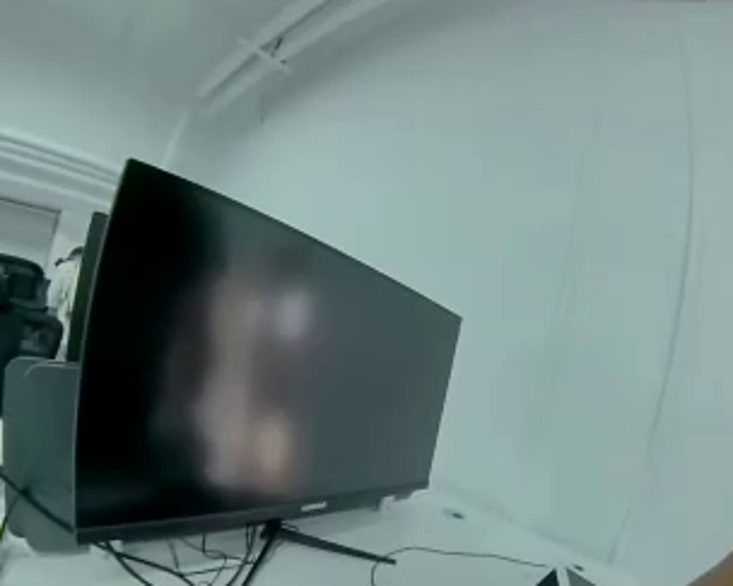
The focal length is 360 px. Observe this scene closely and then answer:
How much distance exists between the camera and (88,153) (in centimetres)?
210.6

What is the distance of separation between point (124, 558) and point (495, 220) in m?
1.16

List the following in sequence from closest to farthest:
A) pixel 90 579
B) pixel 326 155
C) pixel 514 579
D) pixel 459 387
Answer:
pixel 90 579 → pixel 514 579 → pixel 459 387 → pixel 326 155

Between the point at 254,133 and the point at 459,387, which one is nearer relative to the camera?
the point at 459,387

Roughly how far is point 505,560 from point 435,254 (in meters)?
0.91

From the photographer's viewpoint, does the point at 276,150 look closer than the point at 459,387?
No

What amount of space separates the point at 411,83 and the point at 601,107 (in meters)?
0.84

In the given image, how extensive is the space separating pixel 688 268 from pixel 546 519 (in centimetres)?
69.2

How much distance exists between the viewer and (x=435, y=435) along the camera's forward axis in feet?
2.11

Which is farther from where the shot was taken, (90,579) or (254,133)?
(254,133)

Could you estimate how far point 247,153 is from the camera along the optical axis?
2.50 meters

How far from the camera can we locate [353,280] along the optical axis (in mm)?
485

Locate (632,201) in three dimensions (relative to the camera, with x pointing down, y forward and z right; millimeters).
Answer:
(-273, 832, 658)

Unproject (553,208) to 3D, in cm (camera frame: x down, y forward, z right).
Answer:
(-25.5, 97.5, 50.4)

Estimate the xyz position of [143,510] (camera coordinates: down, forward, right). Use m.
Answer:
(0.197, 0.282, -0.227)

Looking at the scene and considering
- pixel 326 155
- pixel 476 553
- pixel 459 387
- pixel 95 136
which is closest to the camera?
pixel 476 553

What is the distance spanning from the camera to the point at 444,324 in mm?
641

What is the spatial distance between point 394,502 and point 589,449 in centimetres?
49.0

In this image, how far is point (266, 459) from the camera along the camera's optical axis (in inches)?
15.35

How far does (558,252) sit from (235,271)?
84.7cm

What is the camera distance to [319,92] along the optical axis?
2.10 meters

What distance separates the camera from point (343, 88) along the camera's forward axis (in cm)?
193.4

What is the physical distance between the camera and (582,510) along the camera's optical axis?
65.8 cm
